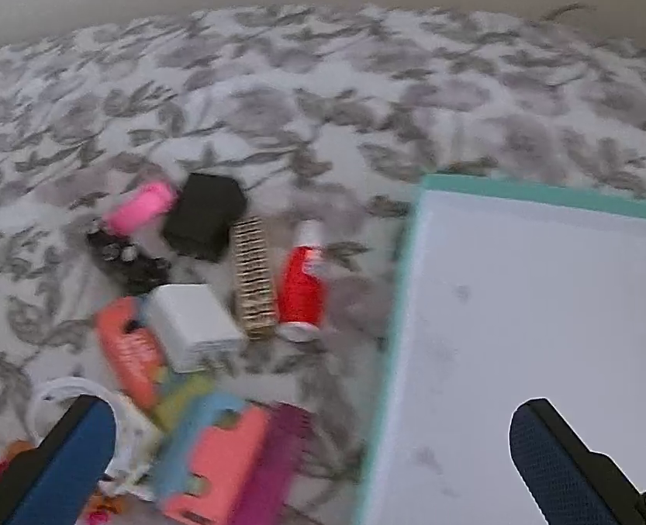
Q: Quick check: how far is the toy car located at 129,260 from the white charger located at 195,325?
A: 7 cm.
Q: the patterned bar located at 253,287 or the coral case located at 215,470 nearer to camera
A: The coral case.
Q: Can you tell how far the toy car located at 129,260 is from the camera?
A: 28 cm.
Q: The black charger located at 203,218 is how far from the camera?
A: 29 cm.
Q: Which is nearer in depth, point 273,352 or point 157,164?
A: Point 273,352.
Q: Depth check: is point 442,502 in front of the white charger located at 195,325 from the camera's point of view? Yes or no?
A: Yes.
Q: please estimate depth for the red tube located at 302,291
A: 26 cm.
